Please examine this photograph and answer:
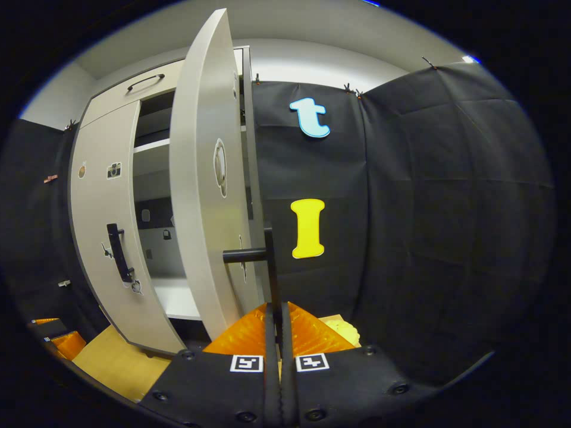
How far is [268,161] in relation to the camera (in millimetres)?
841

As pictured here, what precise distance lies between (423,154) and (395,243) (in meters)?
0.49

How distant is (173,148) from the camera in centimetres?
8.4

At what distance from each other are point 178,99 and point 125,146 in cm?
37.0

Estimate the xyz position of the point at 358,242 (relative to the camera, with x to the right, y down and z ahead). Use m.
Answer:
(0.392, 0.167, 0.948)

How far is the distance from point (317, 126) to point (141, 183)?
0.85 meters

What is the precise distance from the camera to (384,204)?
2.800 feet

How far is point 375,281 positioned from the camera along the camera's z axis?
0.91 meters

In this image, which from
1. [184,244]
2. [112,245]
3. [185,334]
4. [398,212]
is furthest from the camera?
[398,212]

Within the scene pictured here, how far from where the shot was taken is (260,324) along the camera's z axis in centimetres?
9.6

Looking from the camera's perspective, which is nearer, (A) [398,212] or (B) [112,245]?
(B) [112,245]

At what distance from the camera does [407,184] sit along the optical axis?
2.411 ft

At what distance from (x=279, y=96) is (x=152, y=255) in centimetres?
103.3

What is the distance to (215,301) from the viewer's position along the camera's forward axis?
9.9 centimetres

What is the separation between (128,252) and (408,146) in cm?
108.8

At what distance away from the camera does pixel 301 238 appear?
2.945ft

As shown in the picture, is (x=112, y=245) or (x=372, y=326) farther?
(x=372, y=326)

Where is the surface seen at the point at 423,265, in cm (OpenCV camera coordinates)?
(64.6, 26.1, 67.9)

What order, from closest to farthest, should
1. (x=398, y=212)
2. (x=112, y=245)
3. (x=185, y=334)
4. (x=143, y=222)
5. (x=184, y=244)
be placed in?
(x=184, y=244) < (x=112, y=245) < (x=185, y=334) < (x=143, y=222) < (x=398, y=212)

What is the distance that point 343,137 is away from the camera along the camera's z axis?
0.89 metres

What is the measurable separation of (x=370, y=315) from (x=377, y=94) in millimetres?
1433

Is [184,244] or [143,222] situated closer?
[184,244]

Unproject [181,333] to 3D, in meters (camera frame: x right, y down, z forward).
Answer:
(-0.339, 0.451, 0.438)
